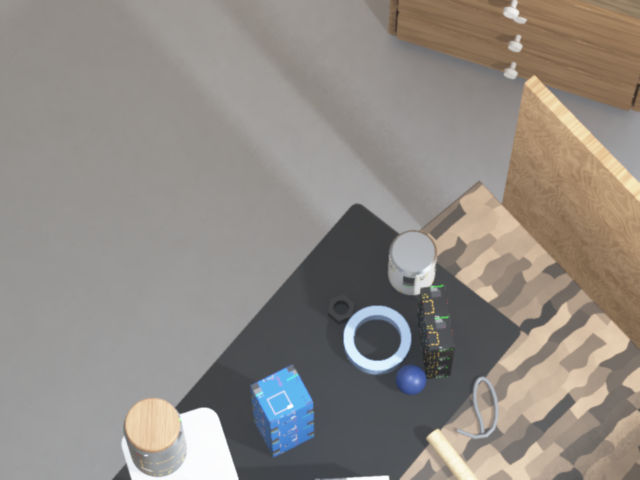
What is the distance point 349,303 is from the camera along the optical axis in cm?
400.2

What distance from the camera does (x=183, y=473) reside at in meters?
3.71

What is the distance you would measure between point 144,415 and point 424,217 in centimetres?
146.1

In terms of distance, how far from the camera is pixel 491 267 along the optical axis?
159.13 inches

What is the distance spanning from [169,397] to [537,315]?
40.86 inches

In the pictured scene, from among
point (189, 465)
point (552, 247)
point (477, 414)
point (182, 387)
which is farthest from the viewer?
point (182, 387)

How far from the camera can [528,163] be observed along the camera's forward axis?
13.487 feet

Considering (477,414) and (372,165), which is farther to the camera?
(372,165)

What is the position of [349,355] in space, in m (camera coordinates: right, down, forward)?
(0.046, 0.181, 3.971)

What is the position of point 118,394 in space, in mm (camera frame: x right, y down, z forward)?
(-383, 293, 4824)

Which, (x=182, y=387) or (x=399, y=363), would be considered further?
(x=182, y=387)

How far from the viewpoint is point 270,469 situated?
3.94 metres

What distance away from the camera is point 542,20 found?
14.609ft

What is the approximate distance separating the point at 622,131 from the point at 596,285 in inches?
31.61

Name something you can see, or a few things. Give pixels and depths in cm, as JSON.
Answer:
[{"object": "ball", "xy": [411, 379], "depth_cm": 393.4}]

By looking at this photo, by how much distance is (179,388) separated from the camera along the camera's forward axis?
190.03 inches

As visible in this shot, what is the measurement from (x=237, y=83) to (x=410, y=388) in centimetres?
125.4

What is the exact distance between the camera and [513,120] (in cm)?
500.0
